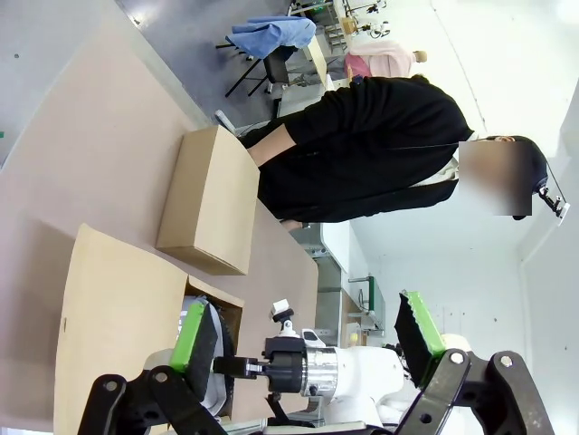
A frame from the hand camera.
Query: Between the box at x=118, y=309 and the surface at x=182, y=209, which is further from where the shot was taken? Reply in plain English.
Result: The surface at x=182, y=209 is more distant.
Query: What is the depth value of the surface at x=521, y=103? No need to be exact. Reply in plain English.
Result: 2.54m from the camera.
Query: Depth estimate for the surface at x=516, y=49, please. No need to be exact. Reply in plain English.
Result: It's 2.38m away.
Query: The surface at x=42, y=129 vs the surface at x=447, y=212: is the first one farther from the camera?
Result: No.
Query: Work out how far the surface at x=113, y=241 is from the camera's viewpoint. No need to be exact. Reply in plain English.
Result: It's about 0.35m away.
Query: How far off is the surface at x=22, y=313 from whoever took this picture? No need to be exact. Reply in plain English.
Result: About 0.29m.
